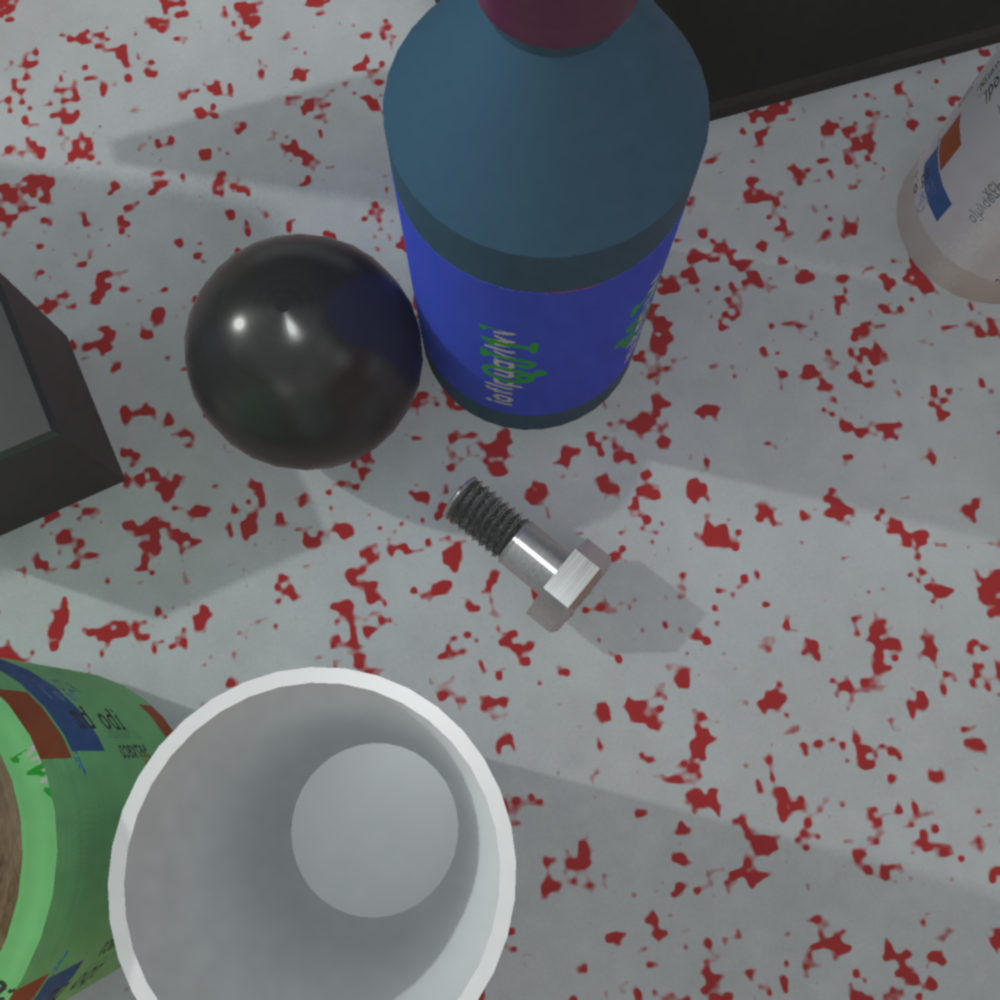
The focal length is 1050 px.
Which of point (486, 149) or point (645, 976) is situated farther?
point (645, 976)

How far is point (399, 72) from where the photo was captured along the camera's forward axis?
21.6cm

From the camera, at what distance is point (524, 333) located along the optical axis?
25.2 cm

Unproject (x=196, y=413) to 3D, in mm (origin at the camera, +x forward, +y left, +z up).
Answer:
(330, 96, 27)

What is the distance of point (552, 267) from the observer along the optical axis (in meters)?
0.217

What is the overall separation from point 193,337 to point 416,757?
0.437 feet

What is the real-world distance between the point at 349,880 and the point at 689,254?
22.0 centimetres

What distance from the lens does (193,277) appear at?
1.118 ft

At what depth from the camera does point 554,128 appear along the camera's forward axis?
0.193 m

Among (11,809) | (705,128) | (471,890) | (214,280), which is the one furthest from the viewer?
(214,280)

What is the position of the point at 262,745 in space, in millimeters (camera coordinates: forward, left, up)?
(243, 55, -57)

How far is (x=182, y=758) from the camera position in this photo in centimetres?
20.7

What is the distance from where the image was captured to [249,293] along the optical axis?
0.269m

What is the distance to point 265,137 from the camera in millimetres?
352

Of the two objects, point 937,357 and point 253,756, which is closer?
point 253,756

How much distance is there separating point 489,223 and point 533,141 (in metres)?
0.020

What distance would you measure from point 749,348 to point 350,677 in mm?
190
